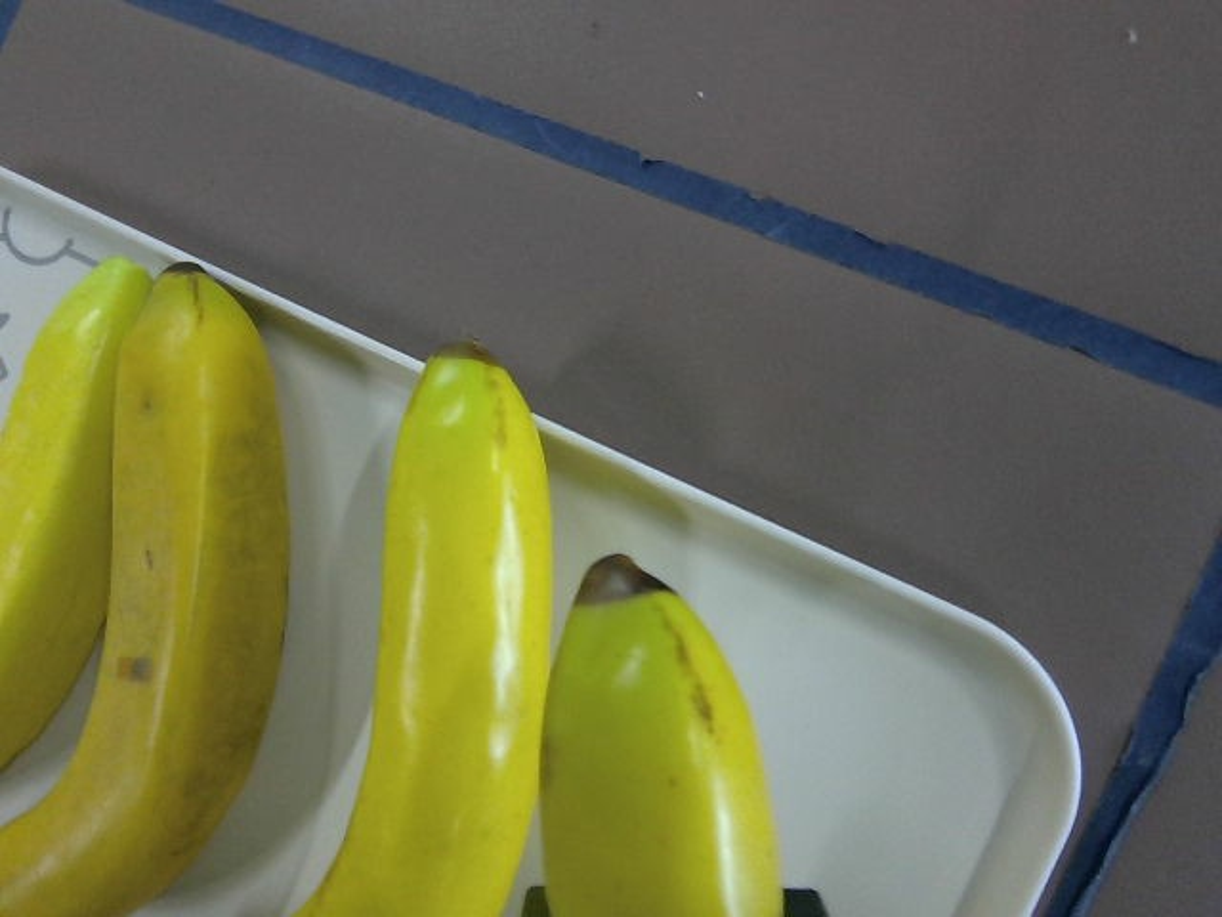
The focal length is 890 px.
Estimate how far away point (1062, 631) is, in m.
0.202
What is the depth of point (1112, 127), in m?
0.210
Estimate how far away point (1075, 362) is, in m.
0.207
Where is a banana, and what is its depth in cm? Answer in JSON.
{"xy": [655, 810], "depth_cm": 12.8}
